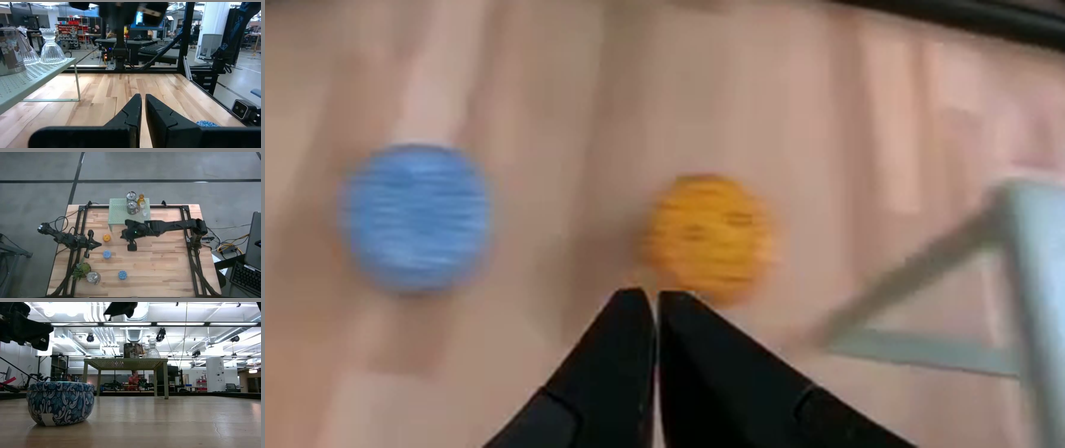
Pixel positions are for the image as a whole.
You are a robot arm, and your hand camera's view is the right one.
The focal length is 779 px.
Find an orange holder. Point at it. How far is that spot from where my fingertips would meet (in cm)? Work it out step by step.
Where the fingertips would meet: at (672, 334), depth ≈ 10.9 cm
Orange holder: at (708, 235), depth ≈ 35.2 cm
Ahead = object depth - fingertip depth = 35.2 - 10.9 = 24.3 cm
Right of the fingertips ≈ 4.0 cm
Down from the fingertips ≈ -0.4 cm
Distance = √(ahead² + right² + down²) = √(24.3² + 4.0² + (-0.4)²) = 24.6 cm
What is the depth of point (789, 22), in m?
0.485
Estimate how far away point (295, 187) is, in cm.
36.7
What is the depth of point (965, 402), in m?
0.384
